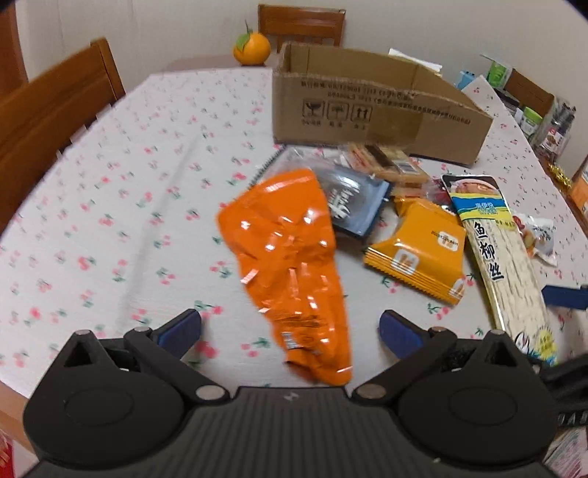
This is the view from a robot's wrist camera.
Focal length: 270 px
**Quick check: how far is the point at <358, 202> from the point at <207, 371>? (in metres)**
0.139

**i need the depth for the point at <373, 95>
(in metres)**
0.225

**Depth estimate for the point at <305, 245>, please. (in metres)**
0.152

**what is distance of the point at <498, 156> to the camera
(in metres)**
0.329

